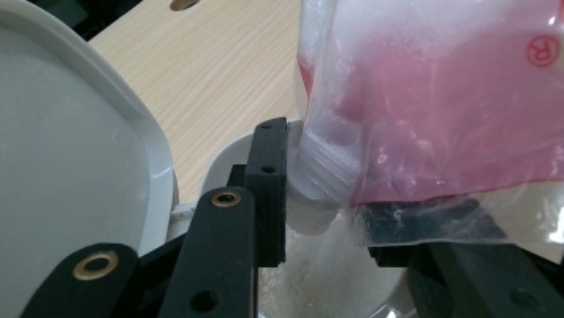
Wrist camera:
Query: Distance of the surface at (520,258) from the lens? Use millimeters.
Result: Approximately 59 millimetres
Query: Please verify whether the lens is less than 45 millimetres from the surface at (102,230).
Result: No
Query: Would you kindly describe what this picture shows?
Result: A black gripper is holding a clear plastic bag with pink and red areas above an open white container, with a light wooden surface behind it.
Query: What's the as-the-crow-flies distance from the surface at (224,246) to the pouch located at (469,78)? Use millimeters.
Result: Approximately 55 millimetres
Query: closest to cam between the surface at (60,168) and the pouch located at (469,78)?
Result: The pouch located at (469,78)
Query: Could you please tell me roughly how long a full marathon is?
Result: A full marathon is about 42.2 kilometres long.
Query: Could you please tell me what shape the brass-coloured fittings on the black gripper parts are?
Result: Round, like small rings
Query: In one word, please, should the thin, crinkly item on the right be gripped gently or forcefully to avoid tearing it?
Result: Gently
